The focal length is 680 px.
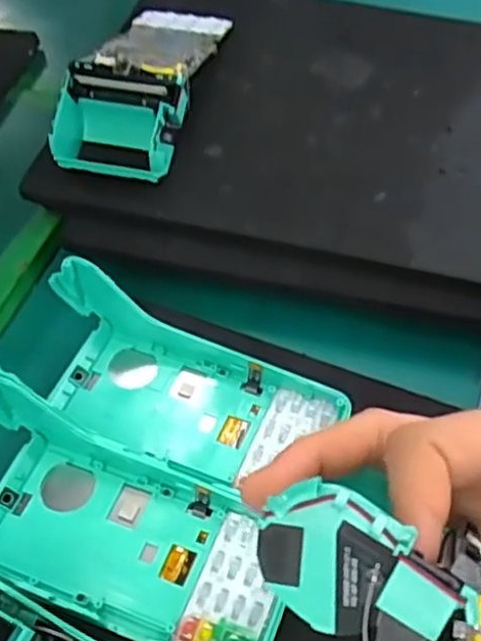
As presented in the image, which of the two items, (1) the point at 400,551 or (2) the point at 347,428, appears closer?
(1) the point at 400,551

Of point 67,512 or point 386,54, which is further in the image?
point 386,54

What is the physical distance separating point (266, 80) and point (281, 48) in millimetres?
36

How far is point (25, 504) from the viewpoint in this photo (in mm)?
334

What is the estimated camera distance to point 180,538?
12.55 inches

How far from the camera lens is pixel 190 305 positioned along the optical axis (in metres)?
0.420

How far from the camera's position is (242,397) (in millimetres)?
365

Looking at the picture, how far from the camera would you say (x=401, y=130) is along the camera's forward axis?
0.446 m

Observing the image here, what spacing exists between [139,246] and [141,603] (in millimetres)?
203

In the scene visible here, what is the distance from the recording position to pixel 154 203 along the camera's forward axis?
413 millimetres

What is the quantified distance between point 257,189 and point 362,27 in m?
0.187

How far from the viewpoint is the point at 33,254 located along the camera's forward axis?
428 mm

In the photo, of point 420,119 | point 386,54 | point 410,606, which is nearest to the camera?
point 410,606

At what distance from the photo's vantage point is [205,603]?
298 millimetres

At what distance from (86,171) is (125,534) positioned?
21.9 centimetres

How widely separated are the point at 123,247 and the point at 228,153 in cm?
8.9

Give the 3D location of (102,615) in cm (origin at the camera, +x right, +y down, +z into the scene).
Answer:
(-6.1, 13.1, 29.5)

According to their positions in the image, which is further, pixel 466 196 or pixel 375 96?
pixel 375 96

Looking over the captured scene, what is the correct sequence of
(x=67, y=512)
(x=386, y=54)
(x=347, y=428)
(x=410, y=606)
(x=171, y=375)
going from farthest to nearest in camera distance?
(x=386, y=54), (x=171, y=375), (x=67, y=512), (x=347, y=428), (x=410, y=606)

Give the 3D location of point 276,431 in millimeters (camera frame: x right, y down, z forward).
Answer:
(19, 58, 352)

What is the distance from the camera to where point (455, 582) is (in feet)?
0.543

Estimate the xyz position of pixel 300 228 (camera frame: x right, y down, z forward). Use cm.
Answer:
(3.5, -5.2, 39.8)

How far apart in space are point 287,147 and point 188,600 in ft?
0.911
